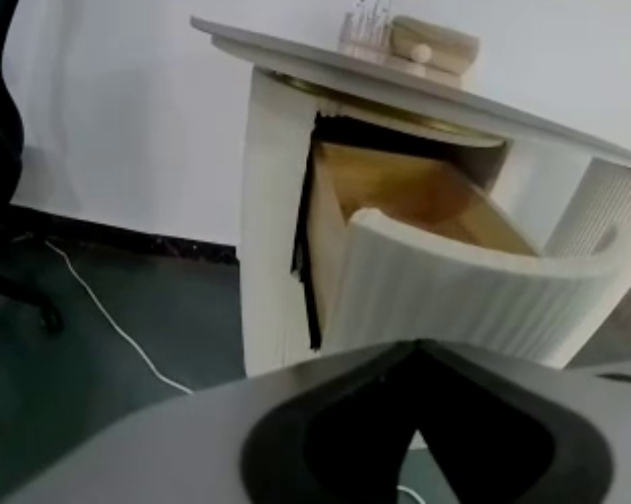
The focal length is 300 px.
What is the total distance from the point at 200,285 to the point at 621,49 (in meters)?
1.548

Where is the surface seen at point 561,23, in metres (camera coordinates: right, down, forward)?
(0.643, -0.629, 0.498)

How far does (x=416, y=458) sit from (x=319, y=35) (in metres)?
1.066

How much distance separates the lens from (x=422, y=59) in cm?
48.7

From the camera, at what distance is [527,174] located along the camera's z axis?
0.793 metres

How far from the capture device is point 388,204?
389 millimetres

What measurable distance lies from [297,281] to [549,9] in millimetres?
924

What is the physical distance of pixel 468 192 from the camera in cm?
35.7

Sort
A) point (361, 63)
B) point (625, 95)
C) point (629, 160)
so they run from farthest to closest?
point (625, 95), point (629, 160), point (361, 63)

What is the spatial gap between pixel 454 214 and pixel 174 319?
79.1 centimetres

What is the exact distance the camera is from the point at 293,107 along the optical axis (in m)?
0.289

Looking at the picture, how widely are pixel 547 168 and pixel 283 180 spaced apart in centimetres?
91.7

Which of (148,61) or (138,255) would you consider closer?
(148,61)

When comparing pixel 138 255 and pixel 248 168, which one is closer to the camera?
pixel 248 168

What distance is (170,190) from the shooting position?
0.887 metres

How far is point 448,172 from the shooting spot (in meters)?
0.363

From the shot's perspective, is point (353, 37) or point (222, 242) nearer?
point (353, 37)

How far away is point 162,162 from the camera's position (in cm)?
83.4

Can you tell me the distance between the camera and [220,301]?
930 millimetres

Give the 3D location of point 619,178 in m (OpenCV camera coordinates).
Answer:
(0.670, -0.143, 0.443)

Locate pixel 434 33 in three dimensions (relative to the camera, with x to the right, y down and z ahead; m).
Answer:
(0.220, -0.446, 0.483)

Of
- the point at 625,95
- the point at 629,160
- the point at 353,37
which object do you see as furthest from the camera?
the point at 625,95

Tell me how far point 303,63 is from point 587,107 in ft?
3.391
